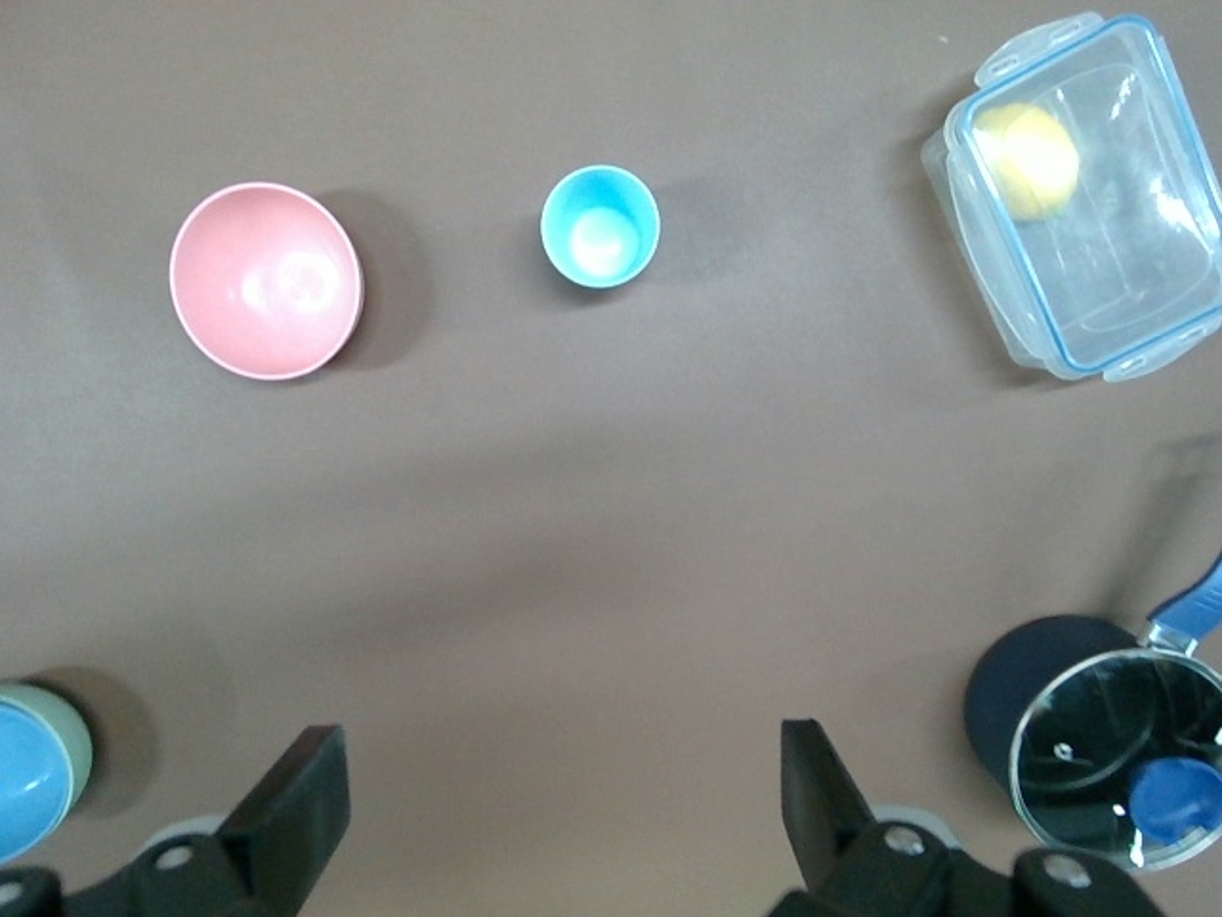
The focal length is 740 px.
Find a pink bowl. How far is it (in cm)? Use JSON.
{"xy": [264, 268], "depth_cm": 54.5}
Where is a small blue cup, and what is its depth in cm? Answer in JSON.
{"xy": [600, 228], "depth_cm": 54.8}
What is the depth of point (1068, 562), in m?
0.591
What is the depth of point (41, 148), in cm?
55.1
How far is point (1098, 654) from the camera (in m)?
0.518
